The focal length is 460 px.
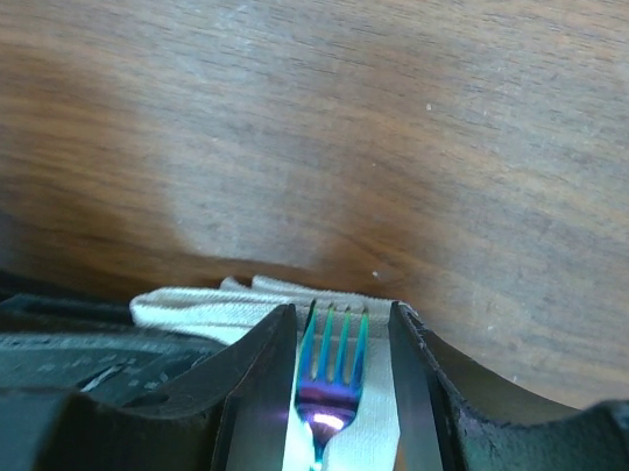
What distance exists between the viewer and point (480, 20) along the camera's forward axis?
0.14m

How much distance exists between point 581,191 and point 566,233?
0.01m

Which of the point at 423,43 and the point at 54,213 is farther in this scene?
the point at 54,213

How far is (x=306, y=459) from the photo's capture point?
16.4 centimetres

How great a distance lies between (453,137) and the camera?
14.5 centimetres

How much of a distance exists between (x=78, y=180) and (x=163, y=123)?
39 mm

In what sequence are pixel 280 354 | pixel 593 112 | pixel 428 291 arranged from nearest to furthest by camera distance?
pixel 280 354 < pixel 593 112 < pixel 428 291

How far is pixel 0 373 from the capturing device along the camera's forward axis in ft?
0.42

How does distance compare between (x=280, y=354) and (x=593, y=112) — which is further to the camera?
(x=593, y=112)

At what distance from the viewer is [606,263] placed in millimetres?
147

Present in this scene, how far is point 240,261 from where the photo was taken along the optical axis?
0.17m

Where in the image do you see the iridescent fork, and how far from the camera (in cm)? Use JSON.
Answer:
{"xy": [339, 375], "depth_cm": 15.6}

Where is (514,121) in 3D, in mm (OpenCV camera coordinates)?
(63, -36, 141)

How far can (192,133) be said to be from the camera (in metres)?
0.16

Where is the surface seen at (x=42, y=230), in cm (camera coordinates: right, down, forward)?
(-10.1, -0.2, 17.7)

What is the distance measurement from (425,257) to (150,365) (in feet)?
0.32

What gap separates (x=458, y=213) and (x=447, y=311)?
36mm

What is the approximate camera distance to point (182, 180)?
16.3cm
